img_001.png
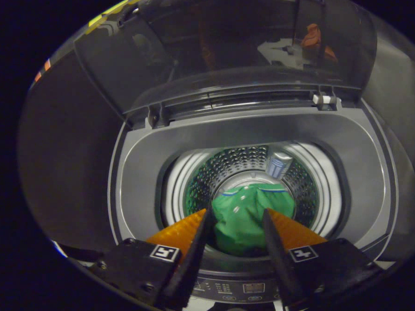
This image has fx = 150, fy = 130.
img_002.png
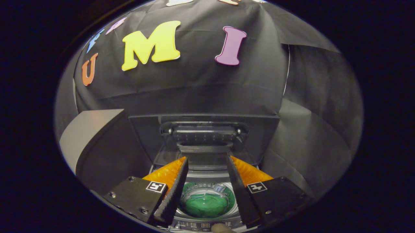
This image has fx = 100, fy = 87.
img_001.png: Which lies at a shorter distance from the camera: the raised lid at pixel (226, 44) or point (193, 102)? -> the raised lid at pixel (226, 44)
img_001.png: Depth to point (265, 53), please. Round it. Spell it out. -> twelve centimetres
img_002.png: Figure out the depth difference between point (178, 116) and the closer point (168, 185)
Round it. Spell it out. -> twelve centimetres
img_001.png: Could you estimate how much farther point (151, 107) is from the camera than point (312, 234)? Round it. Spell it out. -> twelve centimetres
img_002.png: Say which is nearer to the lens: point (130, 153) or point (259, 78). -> point (130, 153)
